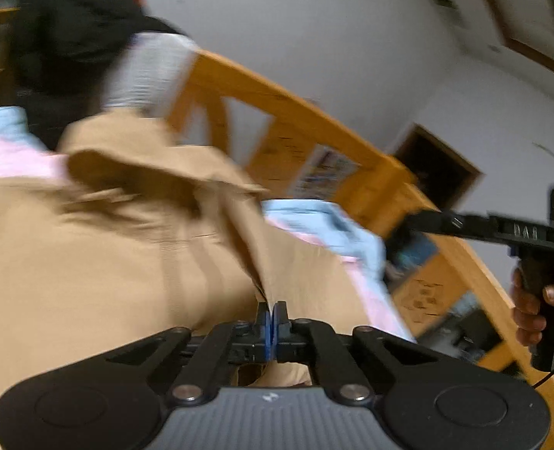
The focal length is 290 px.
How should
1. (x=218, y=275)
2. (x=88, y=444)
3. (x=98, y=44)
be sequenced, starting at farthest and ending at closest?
(x=98, y=44), (x=218, y=275), (x=88, y=444)

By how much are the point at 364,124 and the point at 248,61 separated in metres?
1.386

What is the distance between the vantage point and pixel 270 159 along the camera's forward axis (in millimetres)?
561

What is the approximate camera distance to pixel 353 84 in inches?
91.75

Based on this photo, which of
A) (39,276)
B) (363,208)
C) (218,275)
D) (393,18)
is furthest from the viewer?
(393,18)

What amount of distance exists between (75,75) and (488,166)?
3055 mm

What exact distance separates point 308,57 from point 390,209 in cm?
184.7

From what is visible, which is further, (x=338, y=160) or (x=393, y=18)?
(x=393, y=18)

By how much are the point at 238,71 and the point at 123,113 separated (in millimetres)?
204

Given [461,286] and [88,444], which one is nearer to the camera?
[88,444]

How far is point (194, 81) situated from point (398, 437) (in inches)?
18.88

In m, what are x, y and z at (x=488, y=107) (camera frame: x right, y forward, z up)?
(2.176, 2.171, 1.247)

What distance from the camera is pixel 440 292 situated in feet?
1.840

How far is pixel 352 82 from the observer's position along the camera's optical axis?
7.576ft

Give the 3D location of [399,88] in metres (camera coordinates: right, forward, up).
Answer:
(1.261, 2.519, 1.417)

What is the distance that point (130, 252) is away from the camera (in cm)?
30.8

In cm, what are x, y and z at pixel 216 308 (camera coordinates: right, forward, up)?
(-7.3, 33.2, -10.2)

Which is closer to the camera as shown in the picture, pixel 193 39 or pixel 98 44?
pixel 98 44

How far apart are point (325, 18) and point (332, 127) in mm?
1925

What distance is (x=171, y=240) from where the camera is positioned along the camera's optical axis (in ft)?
1.156

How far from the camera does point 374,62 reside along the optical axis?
222.3 centimetres

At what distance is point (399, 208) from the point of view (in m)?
0.690

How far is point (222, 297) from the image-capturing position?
0.351 m
